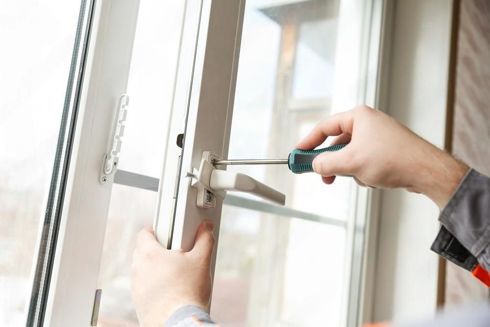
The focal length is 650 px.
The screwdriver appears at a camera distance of 0.732 m.
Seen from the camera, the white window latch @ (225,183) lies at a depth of 0.751 m.
